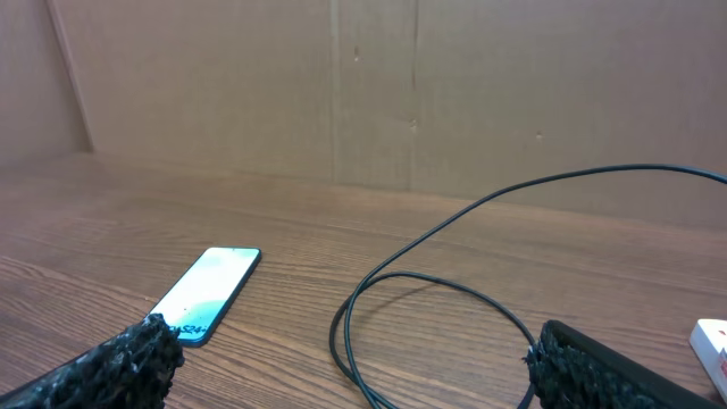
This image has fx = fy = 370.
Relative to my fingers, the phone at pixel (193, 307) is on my left.
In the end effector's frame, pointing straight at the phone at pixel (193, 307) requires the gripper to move down.
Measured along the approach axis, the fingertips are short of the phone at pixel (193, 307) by 0.226 metres.
